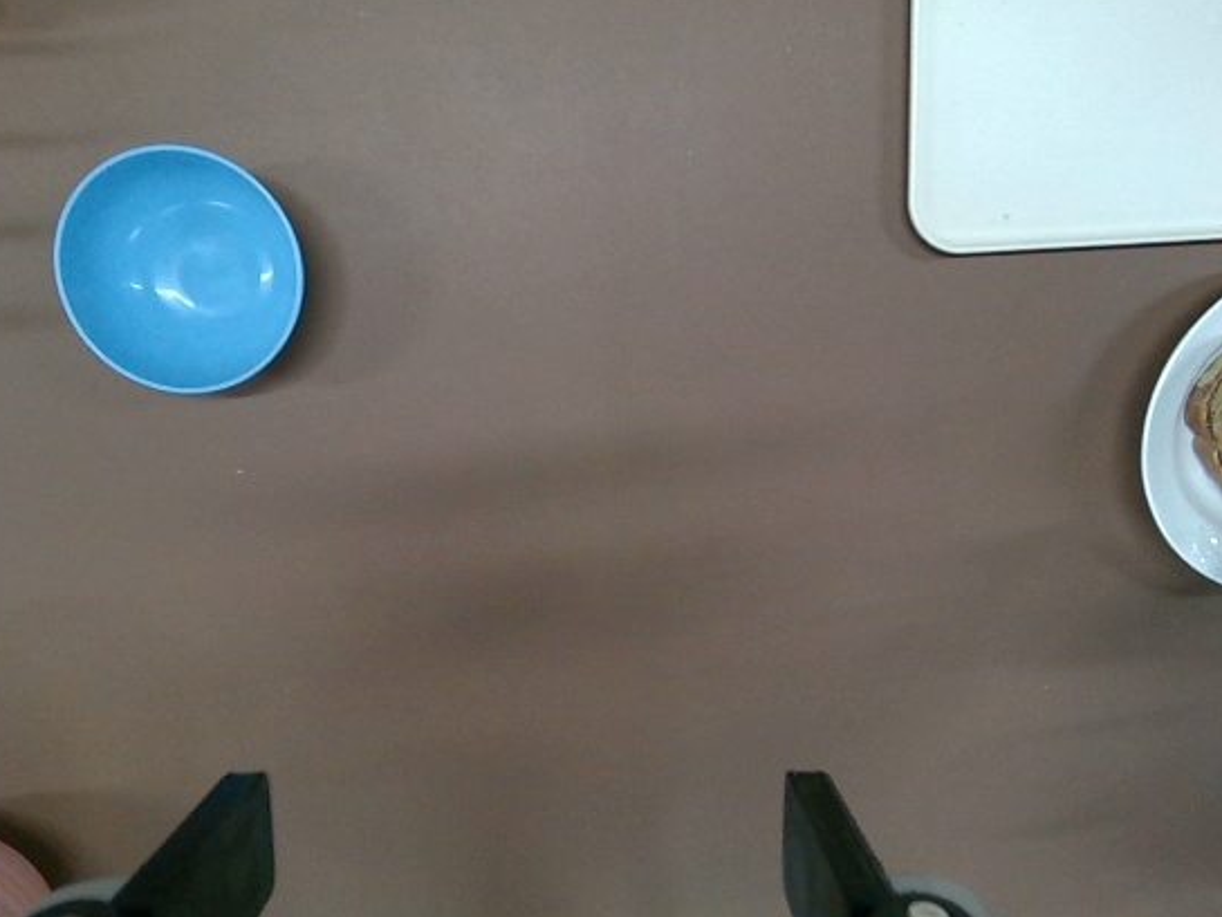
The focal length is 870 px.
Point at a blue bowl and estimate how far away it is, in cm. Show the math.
Pixel: (178, 270)
Edges: (178, 146), (178, 393)
Span in the image = 393 - 146 = 247 px
Real span ≈ 13.7 cm
Distance from the camera = focal length · real span / span in the image = 870 · 13.7 / 247 = 48.3 cm
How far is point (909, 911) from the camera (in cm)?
10.5
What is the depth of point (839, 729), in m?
0.612
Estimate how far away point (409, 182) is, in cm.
52.4
